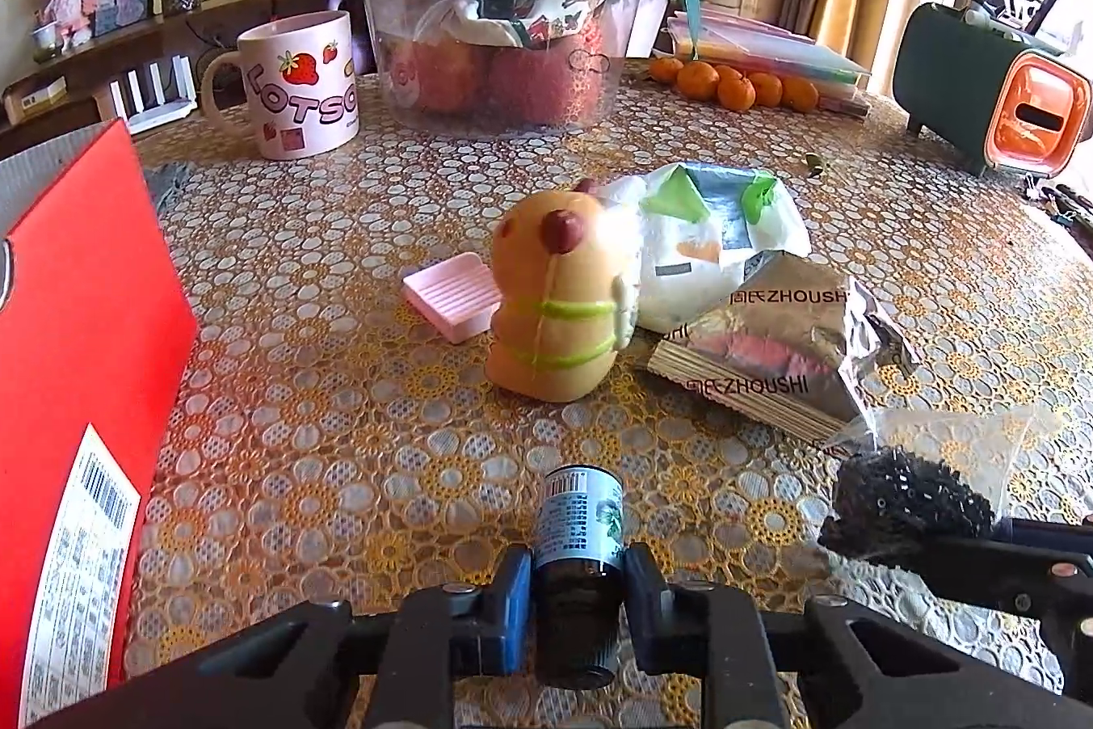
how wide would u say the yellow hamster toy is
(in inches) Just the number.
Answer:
1.8
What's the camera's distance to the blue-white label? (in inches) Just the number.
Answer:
5.3
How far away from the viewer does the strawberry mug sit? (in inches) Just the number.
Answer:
12.7
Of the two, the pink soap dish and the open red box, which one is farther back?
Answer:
pink soap dish
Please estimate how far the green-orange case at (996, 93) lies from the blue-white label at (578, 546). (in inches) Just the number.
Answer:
21.0
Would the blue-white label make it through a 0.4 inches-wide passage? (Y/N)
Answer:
N
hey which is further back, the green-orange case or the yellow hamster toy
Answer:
green-orange case
